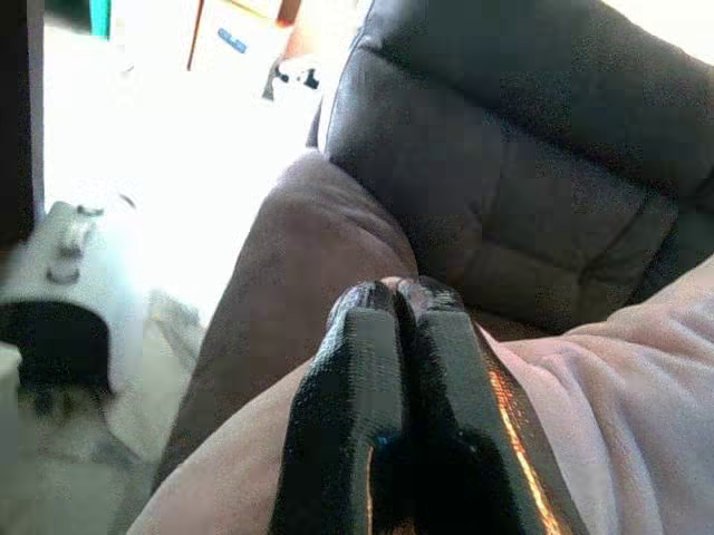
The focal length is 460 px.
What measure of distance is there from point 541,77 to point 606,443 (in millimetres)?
688

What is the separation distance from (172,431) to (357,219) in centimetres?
37.5

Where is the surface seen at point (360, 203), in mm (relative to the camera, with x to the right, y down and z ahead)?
(4, -92, 676)

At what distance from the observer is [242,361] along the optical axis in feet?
1.155

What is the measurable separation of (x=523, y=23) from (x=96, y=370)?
927mm

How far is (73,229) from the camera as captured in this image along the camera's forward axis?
845 mm

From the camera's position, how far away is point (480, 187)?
2.380 feet

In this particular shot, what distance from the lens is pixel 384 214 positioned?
0.699 m

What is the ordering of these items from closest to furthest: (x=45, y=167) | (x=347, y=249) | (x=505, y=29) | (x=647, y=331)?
(x=647, y=331)
(x=347, y=249)
(x=505, y=29)
(x=45, y=167)

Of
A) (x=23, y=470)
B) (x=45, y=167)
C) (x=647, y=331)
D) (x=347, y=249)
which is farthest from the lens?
(x=45, y=167)

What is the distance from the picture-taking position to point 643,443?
0.116 meters

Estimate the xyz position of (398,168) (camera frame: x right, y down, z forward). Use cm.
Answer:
(6.3, -15.0, 70.1)

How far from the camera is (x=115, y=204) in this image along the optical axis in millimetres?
965

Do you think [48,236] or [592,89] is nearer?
[592,89]

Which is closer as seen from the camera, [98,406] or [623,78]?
[623,78]

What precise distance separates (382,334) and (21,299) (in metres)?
0.858

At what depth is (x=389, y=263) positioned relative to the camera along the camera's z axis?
580 millimetres

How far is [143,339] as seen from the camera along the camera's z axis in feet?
3.246

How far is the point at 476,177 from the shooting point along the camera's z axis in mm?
720

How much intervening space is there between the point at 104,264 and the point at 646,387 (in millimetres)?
880

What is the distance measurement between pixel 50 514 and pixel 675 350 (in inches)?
36.39

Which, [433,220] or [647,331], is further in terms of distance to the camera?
[433,220]

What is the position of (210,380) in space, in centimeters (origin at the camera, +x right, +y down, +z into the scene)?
(-11.3, 8.8, 34.4)
